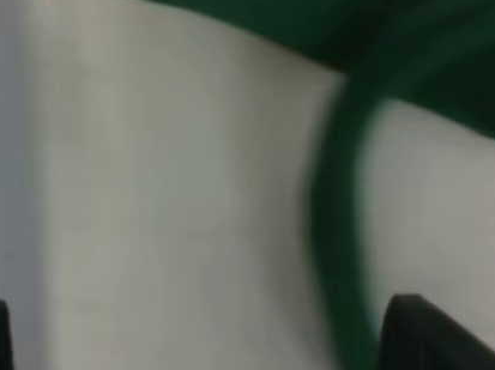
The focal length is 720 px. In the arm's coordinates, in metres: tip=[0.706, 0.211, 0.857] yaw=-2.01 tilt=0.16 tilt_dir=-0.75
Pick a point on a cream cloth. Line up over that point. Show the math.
Cream cloth: pixel (180, 241)
Going straight down, the gripper lands at: (165, 174)
Gap right in the image ≈ 0.005 m
Gap up in the image ≈ -0.023 m
Image right, in the arm's axes = (cos(yaw), sin(yaw)) = (cos(-2.01), sin(-2.01)) = (-0.425, -0.905)
Image up, in the arm's axes = (-sin(yaw), cos(yaw)) = (0.905, -0.425)
Move = gap right × image right + gap up × image up = 0.005 × (-0.425, -0.905) + (-0.023) × (0.905, -0.425) = (-0.023, 0.005) m
New position = tip + move = (0.706, 0.211) + (-0.023, 0.005) = (0.683, 0.216) m
Length of the move = √((-0.023)² + 0.005²) = 0.024 m
Lined up to begin with (within 0.02 m)? 0.024 ≥ 0.02, so no
